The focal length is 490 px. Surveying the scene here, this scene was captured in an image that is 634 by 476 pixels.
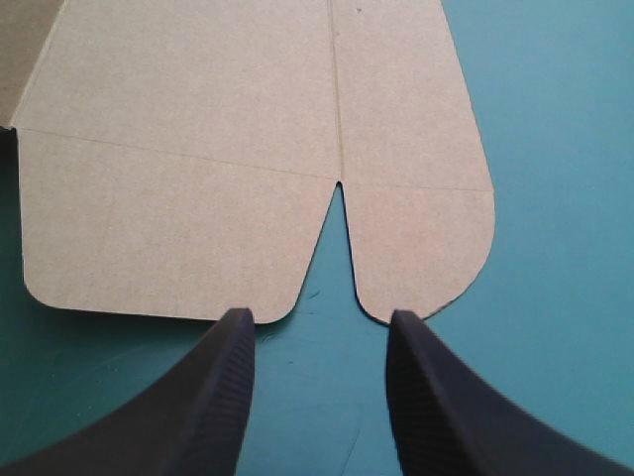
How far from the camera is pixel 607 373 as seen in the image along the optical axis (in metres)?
0.26

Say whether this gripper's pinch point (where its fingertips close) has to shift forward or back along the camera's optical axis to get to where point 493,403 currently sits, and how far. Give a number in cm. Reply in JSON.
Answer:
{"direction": "back", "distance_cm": 4.3}

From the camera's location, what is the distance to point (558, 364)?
25.7 cm

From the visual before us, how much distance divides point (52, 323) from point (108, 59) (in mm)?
172

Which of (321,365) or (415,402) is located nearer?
(415,402)

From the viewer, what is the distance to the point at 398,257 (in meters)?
0.28

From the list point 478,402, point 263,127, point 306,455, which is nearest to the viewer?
point 478,402

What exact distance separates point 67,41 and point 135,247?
6.45 inches

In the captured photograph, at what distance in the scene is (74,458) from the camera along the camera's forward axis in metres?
0.06

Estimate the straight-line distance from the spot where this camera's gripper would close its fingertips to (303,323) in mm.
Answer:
131

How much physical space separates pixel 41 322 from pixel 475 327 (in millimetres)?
216

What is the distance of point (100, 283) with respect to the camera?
0.756 ft

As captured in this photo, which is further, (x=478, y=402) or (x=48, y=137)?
(x=48, y=137)

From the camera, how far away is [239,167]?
0.29 m

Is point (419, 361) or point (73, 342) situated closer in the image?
point (419, 361)

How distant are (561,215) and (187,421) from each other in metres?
0.30

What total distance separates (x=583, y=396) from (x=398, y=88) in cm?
22.8

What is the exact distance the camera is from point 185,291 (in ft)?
0.78

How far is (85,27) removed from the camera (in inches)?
12.97

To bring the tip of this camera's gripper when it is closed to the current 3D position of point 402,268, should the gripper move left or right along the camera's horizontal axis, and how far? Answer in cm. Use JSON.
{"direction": "right", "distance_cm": 4.7}

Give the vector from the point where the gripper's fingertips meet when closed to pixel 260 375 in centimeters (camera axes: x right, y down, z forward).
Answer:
(-2.8, 4.4, 11.1)

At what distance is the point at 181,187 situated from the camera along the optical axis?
0.27 meters

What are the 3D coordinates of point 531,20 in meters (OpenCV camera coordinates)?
(0.189, -0.171, 0.434)

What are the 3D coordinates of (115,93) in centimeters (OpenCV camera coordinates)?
(-12.2, -7.4, 30.1)

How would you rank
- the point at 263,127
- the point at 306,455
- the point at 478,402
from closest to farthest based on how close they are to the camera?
the point at 478,402 < the point at 306,455 < the point at 263,127

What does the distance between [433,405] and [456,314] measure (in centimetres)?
19.1

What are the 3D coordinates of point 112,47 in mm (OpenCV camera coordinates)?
(-133, -110, 324)
